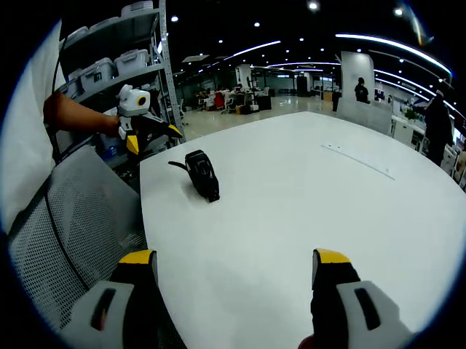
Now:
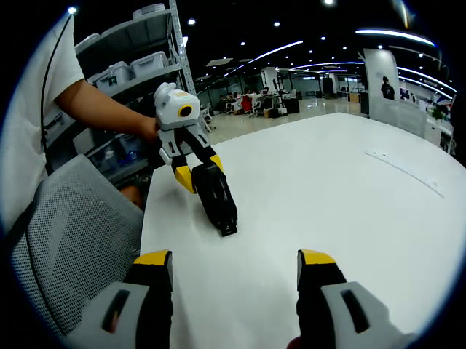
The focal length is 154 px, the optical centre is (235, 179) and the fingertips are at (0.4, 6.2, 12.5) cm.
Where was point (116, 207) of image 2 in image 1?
[118, 193]
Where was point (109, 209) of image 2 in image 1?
[112, 194]
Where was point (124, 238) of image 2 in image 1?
[127, 218]
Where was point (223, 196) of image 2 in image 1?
[210, 173]
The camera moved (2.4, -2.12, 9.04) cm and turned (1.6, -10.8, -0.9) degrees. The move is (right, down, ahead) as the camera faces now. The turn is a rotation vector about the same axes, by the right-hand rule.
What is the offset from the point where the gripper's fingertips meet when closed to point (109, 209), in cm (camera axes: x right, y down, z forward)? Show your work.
Same point in image 1: (112, 194)
Lens distortion: too large to triangulate
Depth by eye ≈ 21.4 cm
Right of the camera ≈ -23.8 cm
Down from the camera ≈ 5.5 cm
From the fingertips = (right, down, depth) - fingertips = (-23.8, 5.5, 21.4) - (0.4, 6.2, 12.5) = (-24.2, -0.7, 8.9) cm
Is that point where the fingertips would close? no
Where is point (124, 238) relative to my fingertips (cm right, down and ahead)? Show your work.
Same point in image 1: (127, 218)
Lens distortion: too large to triangulate
Depth by eye ≈ 21.2 cm
Right of the camera ≈ -20.4 cm
Down from the camera ≈ 10.7 cm
From the fingertips = (right, down, depth) - fingertips = (-20.4, 10.7, 21.2) - (0.4, 6.2, 12.5) = (-20.8, 4.5, 8.7) cm
Is that point where the fingertips would close? no
